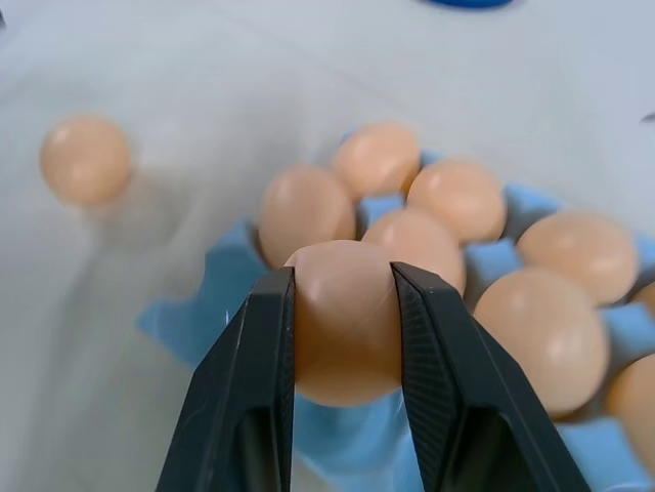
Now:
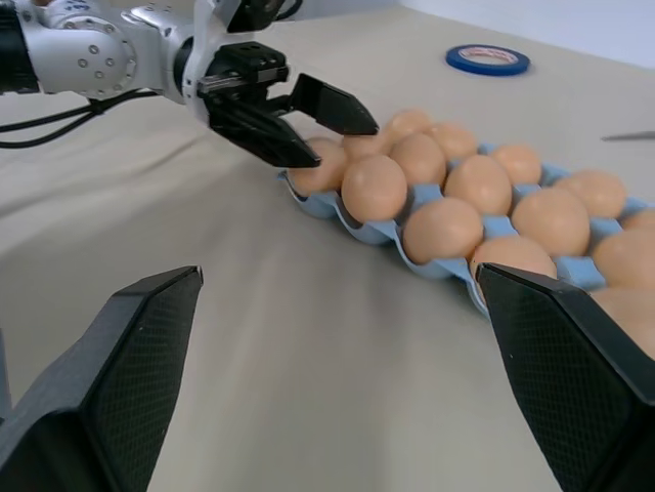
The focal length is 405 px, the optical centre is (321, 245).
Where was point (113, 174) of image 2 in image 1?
out of view
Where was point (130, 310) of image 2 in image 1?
on the gripper
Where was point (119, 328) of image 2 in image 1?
on the gripper
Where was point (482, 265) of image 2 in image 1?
on the gripper
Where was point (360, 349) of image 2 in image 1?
out of view
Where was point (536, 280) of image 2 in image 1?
on the gripper
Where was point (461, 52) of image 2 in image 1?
out of view
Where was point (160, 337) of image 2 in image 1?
on the gripper
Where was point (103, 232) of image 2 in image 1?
out of view
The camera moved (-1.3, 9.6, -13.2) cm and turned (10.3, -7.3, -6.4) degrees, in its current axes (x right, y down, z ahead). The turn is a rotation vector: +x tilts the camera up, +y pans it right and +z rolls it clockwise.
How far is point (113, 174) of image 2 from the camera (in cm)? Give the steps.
In image 1: out of view, so can't triangulate
Depth by eye: about 36.0 cm
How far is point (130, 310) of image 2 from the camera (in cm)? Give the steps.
In image 1: it moves with the camera, so can't triangulate
Depth by eye: about 7.1 cm
